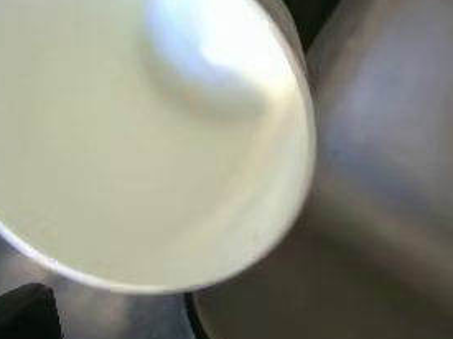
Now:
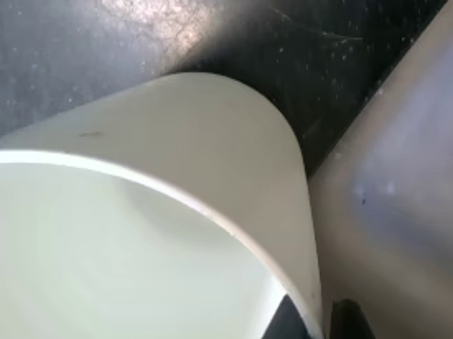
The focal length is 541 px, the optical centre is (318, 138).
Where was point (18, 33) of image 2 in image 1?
out of view
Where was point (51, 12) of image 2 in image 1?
out of view
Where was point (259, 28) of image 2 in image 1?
out of view
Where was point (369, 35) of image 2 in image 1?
out of view
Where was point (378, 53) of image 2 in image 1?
out of view
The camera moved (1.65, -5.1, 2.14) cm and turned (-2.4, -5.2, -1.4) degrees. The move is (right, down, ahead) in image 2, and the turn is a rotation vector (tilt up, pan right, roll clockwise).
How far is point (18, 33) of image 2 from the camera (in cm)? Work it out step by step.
Same point in image 1: out of view, so can't triangulate
Depth ~ 15.6 cm
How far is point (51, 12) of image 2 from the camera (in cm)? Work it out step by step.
Same point in image 1: out of view, so can't triangulate
Depth ~ 15.2 cm
